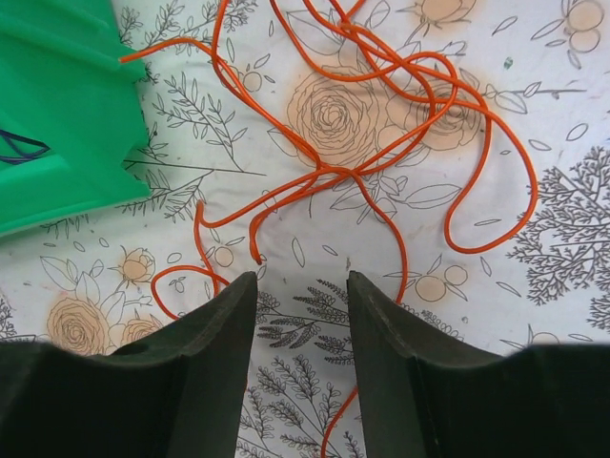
Query: how far away is the surface at (x=161, y=132) from the camera in this shot
Reply in plain English.
Result: Depth: 6.6 in.
Query: Estimate the distance from the camera to the surface at (x=455, y=318). Reply in plain English.
Result: Close to 5.8 in.
Query: Give me the range from the camera to the surface at (x=188, y=39). Reply in plain English.
Result: Roughly 6.1 in from the viewpoint.
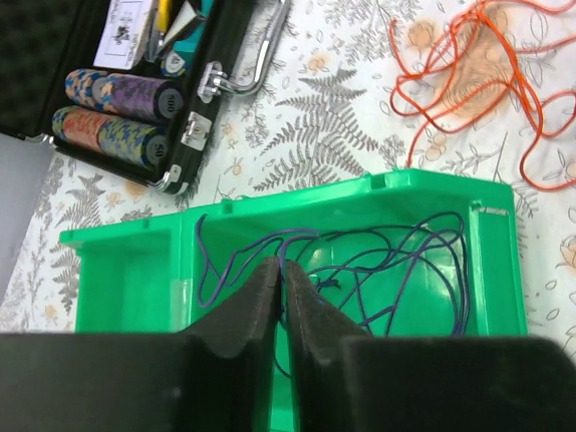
Query: how far away is the surface at (x=77, y=5) from the camera in this shot
Reply in plain English.
Result: Depth: 17.3 in.
Query: Estimate the distance from the camera to the surface at (x=570, y=279). Reply in plain English.
Result: Close to 8.1 in.
Query: Give me the range from the camera to the surface at (x=336, y=58). Reply in plain English.
Result: Roughly 12.1 in from the viewpoint.
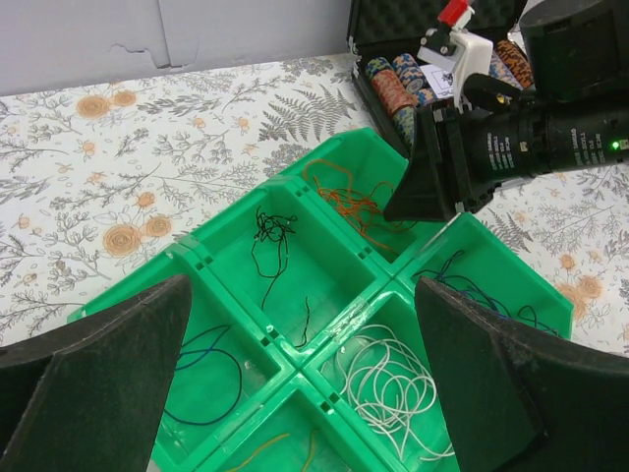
Query: how far away is the surface at (x=151, y=23) from the camera in this shot
Reply in plain English.
Result: Depth: 19.2 in.
Query: Estimate the distance from the camera to the surface at (x=250, y=294). Reply in plain English.
Result: Close to 16.3 in.
Query: Give me the range from the camera to the surface at (x=200, y=15). Reply in plain English.
Result: Roughly 19.6 in from the viewpoint.
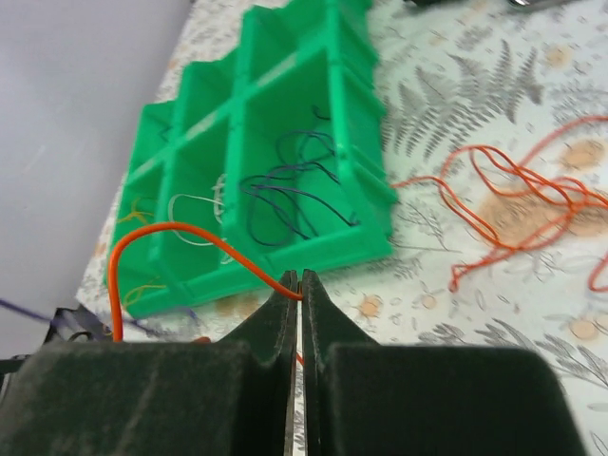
Query: how far away is the surface at (x=225, y=72) from the camera in this shot
Reply in plain English.
Result: Depth: 20.9 in.
Query: Estimate the distance from the camera to the surface at (x=460, y=136). Reply in plain English.
Result: Close to 11.4 in.
Query: Give me the range from the camera to the surface at (x=57, y=321). Reply in plain English.
Result: Roughly 29.2 in from the viewpoint.
